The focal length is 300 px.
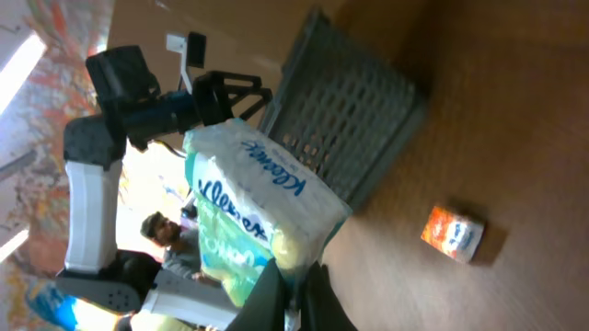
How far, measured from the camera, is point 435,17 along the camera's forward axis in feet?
2.347

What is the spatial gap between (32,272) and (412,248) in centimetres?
292.3

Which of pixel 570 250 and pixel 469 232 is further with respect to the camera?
pixel 469 232

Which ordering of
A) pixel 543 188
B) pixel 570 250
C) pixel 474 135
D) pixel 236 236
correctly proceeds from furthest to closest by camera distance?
pixel 474 135, pixel 543 188, pixel 570 250, pixel 236 236

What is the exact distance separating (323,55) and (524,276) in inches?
16.31

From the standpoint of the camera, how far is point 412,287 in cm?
44.9

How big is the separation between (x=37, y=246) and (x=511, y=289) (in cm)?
289.3

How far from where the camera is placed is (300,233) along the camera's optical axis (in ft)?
0.296

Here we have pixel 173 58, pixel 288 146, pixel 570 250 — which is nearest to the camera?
pixel 570 250

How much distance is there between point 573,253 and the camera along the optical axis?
10.92 inches

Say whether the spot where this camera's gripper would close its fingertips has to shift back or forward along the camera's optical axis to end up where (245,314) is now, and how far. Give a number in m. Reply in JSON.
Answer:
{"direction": "back", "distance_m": 0.033}

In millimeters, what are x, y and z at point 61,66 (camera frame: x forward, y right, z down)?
(1889, -1474, -625)

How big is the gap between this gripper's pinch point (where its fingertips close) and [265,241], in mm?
13

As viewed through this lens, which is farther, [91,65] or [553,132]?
[91,65]

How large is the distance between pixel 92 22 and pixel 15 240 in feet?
5.030

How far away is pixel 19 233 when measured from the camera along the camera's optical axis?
2.003 m

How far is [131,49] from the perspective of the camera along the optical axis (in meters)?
0.400

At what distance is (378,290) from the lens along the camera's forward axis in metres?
0.520

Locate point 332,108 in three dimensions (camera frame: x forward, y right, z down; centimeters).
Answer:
(57.4, 7.8, -10.6)

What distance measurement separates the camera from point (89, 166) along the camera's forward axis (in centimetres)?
42.0

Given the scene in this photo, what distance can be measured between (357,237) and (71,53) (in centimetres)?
217.8

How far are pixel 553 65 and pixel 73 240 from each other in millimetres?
710

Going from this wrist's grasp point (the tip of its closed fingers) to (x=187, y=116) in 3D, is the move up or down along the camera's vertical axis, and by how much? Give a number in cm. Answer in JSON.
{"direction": "up", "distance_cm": 10.3}

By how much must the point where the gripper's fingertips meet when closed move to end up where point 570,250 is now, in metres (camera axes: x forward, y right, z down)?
(0.187, 0.265, 0.047)

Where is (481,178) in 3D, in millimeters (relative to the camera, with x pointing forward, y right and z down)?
(407, 261, 20)

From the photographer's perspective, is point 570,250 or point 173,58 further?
point 173,58

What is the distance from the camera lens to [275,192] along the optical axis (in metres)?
0.102
